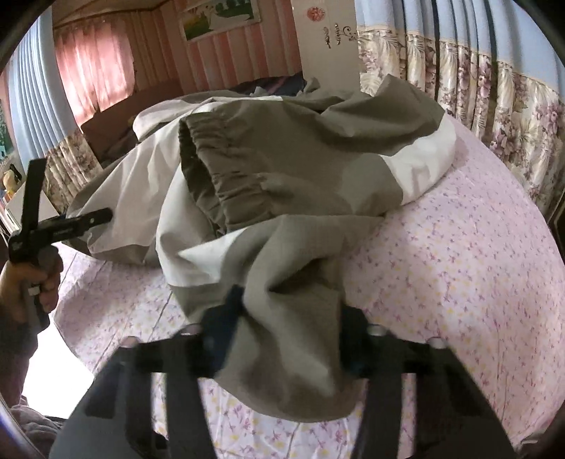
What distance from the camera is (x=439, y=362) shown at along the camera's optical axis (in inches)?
1.93

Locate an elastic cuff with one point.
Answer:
(212,159)

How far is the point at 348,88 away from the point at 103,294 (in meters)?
2.788

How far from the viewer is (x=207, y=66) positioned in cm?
256.1

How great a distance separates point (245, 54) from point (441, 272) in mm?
3545

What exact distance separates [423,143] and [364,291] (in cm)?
20.9

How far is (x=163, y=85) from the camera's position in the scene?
2.508m

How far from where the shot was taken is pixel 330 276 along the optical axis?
0.353 ft

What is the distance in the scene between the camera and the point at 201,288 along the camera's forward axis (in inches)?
4.90

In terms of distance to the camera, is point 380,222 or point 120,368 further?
point 380,222

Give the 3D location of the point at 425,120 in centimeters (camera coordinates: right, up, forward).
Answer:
(19.8, 15.5, 22.4)

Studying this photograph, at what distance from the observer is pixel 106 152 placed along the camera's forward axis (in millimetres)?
1748

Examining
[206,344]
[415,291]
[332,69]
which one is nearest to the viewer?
[206,344]

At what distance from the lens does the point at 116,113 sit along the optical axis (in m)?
1.854

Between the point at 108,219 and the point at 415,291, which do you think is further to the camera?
the point at 108,219

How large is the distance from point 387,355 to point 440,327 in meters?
0.091

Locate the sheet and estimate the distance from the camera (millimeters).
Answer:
(459, 265), 133 millimeters

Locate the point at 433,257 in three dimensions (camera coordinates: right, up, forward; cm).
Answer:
(12.3, -2.1, 14.7)

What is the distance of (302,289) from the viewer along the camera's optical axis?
0.317 ft
